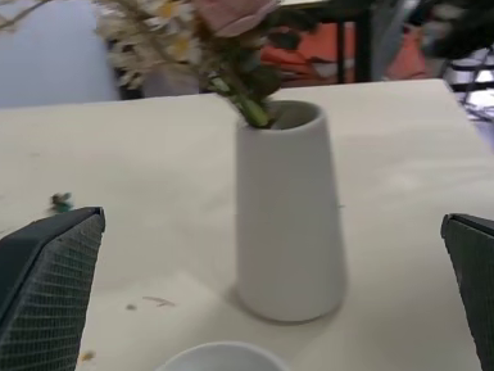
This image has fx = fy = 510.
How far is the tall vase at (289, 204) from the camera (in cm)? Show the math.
Real span ≈ 15.2 cm
Edges: (287, 101), (292, 321)
Apparent span = √((292 − 287)² + (321 − 101)²) = 220 px
Distance = focal length × real span / apparent span = 510 × 15.2 / 220 = 35.2 cm
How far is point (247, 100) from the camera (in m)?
0.30
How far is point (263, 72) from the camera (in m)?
0.28
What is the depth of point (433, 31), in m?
0.30
